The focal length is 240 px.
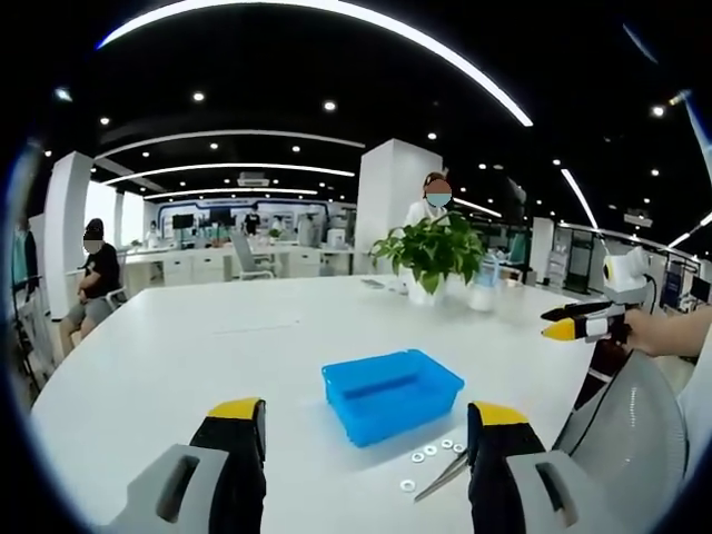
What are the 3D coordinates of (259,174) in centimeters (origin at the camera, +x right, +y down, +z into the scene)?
(-247.0, -264.4, 447.5)

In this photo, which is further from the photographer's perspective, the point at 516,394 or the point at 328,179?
the point at 328,179

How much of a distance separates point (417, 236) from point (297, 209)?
479.2 cm

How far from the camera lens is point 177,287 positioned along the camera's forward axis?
2.635ft

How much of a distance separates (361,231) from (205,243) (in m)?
3.539

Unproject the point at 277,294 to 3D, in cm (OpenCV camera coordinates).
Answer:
(-34.1, 1.6, 84.0)

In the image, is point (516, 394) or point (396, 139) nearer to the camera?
point (516, 394)

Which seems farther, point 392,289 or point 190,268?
point 190,268

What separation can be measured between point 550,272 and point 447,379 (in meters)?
6.285

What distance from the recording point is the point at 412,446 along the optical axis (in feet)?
0.776

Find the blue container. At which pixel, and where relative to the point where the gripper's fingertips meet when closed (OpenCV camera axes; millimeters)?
(393,393), offset (36, 102, 224)

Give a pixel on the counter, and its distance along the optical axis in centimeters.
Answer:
(200, 346), 40.0 centimeters

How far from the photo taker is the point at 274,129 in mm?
2807

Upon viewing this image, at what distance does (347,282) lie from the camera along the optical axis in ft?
3.672

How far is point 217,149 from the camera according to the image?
10.179ft

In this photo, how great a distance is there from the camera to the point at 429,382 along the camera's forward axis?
348 mm

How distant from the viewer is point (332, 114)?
2.493 metres

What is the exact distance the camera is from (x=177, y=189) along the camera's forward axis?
3849mm

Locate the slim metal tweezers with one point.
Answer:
(444, 475)

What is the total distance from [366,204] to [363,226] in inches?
14.38
